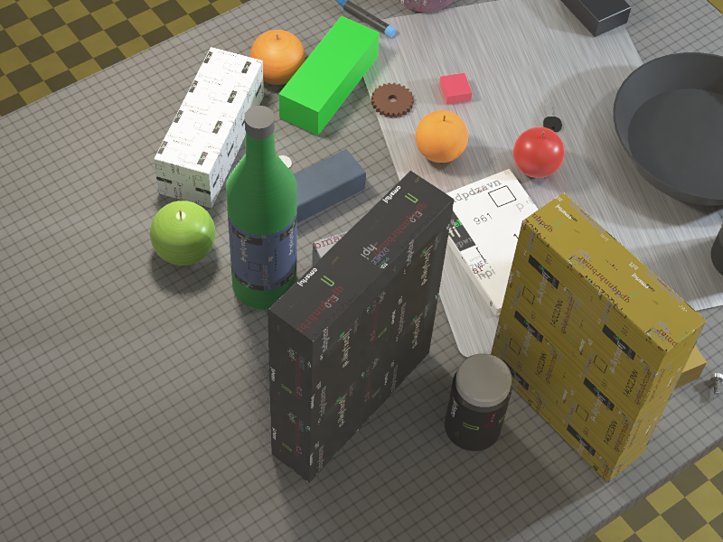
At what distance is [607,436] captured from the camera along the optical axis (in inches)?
56.65

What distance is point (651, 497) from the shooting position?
7.573 feet

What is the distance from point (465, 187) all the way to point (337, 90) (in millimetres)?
208

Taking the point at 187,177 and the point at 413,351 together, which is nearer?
the point at 413,351

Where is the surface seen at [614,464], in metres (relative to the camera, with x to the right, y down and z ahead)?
(0.268, 0.206, 1.461)

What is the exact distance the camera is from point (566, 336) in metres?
1.395

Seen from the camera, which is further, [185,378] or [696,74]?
[696,74]

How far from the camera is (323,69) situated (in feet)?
5.743

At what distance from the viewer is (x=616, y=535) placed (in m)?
2.268

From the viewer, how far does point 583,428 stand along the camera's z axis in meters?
1.473

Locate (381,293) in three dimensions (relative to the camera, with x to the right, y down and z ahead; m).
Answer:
(0.019, 0.021, 1.317)

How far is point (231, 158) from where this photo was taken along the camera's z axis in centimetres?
171.1

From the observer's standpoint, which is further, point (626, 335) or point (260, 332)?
point (260, 332)

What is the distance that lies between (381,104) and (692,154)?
0.402 meters

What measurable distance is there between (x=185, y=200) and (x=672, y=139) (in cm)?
62.5

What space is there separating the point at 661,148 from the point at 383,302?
583 mm

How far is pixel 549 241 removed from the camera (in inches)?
52.26

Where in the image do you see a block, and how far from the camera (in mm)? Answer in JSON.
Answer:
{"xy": [455, 88], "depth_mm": 1779}
